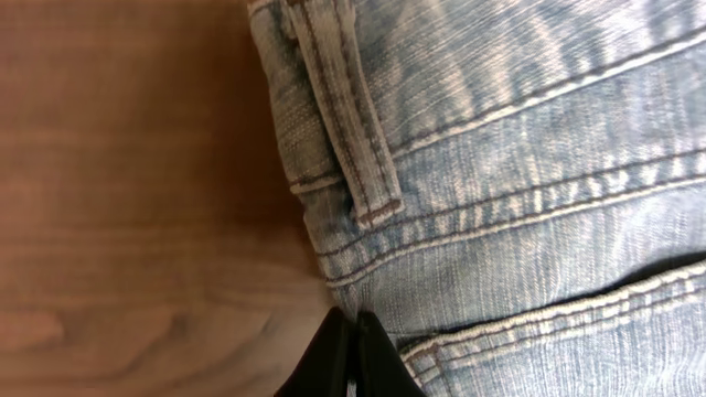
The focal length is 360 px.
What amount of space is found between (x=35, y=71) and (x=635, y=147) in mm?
165

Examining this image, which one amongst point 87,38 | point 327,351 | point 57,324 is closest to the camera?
point 327,351

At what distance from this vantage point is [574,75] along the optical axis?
95mm

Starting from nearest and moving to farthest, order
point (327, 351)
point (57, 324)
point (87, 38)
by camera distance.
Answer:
point (327, 351), point (87, 38), point (57, 324)

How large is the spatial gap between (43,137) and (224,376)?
0.295 ft

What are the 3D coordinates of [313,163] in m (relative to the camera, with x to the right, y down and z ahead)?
(-0.011, -0.010, 0.098)

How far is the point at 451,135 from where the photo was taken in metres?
0.10

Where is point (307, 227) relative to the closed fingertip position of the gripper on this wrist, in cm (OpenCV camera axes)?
(-1.3, -2.5, 0.9)

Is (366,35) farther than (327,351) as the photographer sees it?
Yes

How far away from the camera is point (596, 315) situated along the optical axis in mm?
115

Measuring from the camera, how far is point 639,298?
0.11 meters

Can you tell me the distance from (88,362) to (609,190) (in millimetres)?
173

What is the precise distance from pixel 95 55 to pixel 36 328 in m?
0.09

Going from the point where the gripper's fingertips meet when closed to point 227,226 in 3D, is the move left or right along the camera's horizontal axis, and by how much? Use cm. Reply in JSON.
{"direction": "left", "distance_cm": 3.6}

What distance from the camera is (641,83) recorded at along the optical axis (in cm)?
9.6

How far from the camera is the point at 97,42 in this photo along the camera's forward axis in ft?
0.30

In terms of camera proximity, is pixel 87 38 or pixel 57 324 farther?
pixel 57 324

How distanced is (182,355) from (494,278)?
104 mm

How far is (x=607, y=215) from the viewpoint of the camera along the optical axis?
105mm

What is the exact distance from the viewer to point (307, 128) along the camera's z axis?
0.10 meters

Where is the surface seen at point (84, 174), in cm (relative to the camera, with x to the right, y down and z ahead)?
(-7.7, -0.7, 10.1)

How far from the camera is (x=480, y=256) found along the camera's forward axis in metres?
0.11

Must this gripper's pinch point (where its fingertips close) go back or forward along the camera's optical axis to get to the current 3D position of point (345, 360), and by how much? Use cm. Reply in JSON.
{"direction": "back", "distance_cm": 2.0}

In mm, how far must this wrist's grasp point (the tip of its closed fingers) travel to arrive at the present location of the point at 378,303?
18

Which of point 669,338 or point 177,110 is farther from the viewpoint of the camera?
point 669,338

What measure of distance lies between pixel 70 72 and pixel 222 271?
67 mm

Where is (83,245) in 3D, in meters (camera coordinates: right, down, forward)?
(-0.081, 0.014, 0.106)
